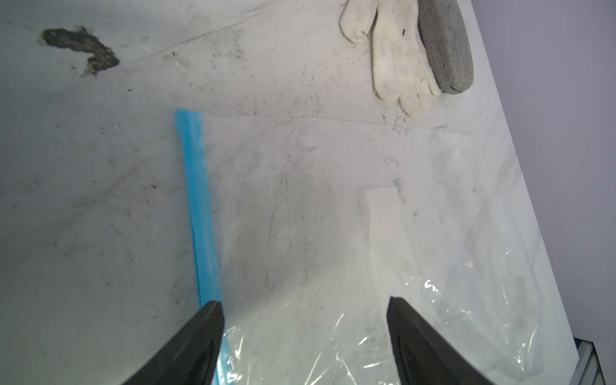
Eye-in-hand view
[request] How far in the gripper's pointing direction does the zip-top bag at [316, 216] lie beyond the fingertips? Roughly is fine.
[reply] The axial distance from the jaws to the zip-top bag at [316, 216] is 8 cm.
